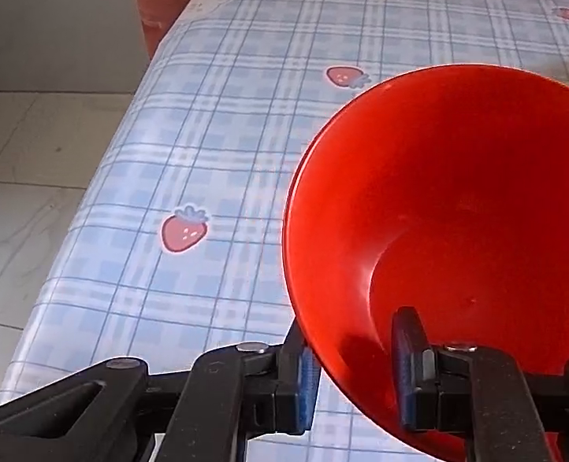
- Distance from camera to the surface at (102,319) minus distance to the surface at (241,378): what is it? A rough figure will do.
- 182 mm.
- The surface at (297,53) or the surface at (504,116): which one is nearer the camera?
- The surface at (504,116).
- Please report the distance between the lens and the surface at (65,55). A rough figure will do.
- 1183 mm.
- I'm trying to figure out if the surface at (273,280) or the surface at (213,457) is closer to the camera. Which?
- The surface at (213,457).
- Determine the distance from the surface at (65,55) to the surface at (213,457). A rough figure will do.
- 1274 mm.
- What's the spatial distance between the surface at (273,280) and the surface at (504,116)? A rough figure will do.
- 152 mm.
